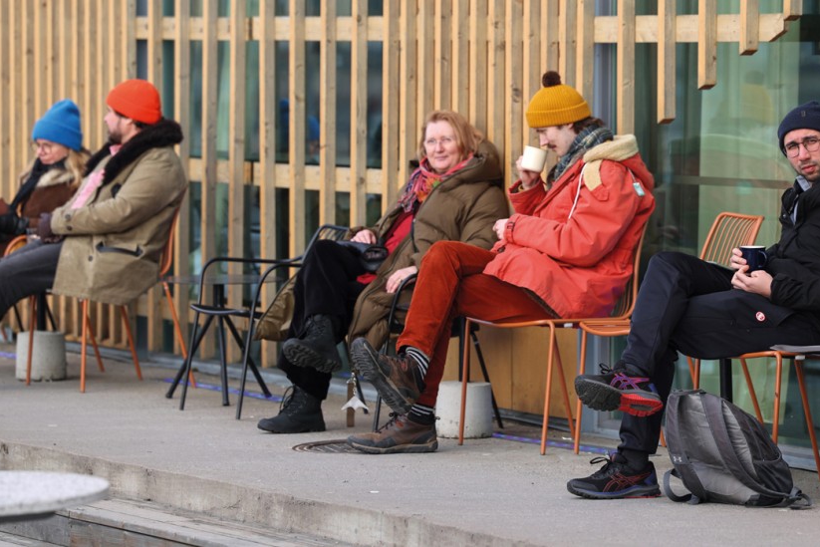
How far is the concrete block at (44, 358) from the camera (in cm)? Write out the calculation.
Edge pixels: (15, 355), (66, 355)
Physical size ≈ 25.7 cm
Size in pixels = 66 - 15 = 51 px
Focal length ≈ 3530 px
Distance = focal length · physical size / size in pixels = 3530 · 25.7 / 51 = 1778.8 cm
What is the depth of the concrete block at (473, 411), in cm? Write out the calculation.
Edge pixels: (435, 410), (493, 410)
Physical size ≈ 24.1 cm
Size in pixels = 493 - 435 = 58 px
Distance = focal length · physical size / size in pixels = 3530 · 24.1 / 58 = 1466.8 cm
